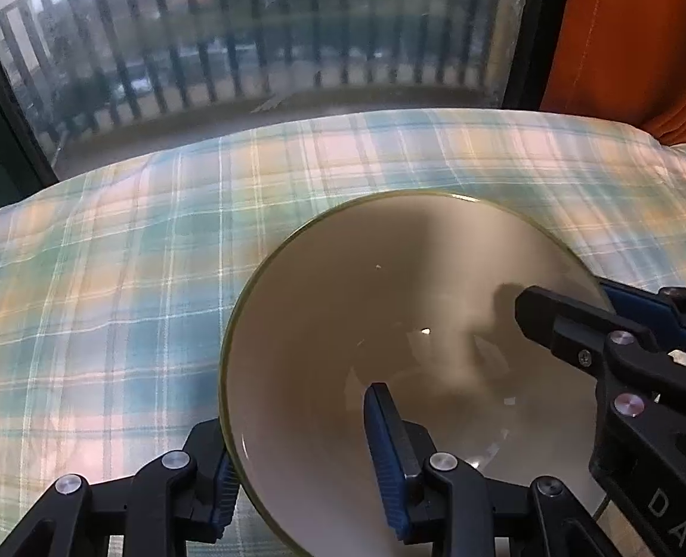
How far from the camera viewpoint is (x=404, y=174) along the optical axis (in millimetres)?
241

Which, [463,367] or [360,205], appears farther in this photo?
[463,367]

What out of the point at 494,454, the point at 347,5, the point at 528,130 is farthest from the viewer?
the point at 347,5

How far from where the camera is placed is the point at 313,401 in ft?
0.380

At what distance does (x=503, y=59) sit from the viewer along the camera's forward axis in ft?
1.389

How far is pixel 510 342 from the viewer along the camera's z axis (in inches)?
5.07

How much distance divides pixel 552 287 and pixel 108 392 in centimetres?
19.7

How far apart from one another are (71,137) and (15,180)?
10.2 cm

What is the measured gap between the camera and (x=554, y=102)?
334 millimetres

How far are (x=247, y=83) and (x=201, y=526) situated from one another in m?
0.467

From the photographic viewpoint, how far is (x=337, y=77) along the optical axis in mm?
424

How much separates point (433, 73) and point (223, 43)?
0.276 metres

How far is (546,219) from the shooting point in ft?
0.742

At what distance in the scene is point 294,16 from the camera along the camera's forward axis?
34.6 cm

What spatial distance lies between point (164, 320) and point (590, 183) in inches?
13.16

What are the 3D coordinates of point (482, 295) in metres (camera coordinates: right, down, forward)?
(0.052, 0.006, 0.130)

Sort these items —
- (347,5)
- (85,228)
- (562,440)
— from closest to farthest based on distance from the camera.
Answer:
1. (562,440)
2. (85,228)
3. (347,5)

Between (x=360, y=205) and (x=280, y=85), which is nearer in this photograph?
(x=360, y=205)

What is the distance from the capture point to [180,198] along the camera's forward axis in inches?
8.77

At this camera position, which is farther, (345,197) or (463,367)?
(345,197)

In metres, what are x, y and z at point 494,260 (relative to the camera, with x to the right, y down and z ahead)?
(0.054, -0.007, 0.123)

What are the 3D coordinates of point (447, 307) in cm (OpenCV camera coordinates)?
(4.0, 1.1, 13.6)

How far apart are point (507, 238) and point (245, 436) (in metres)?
0.103
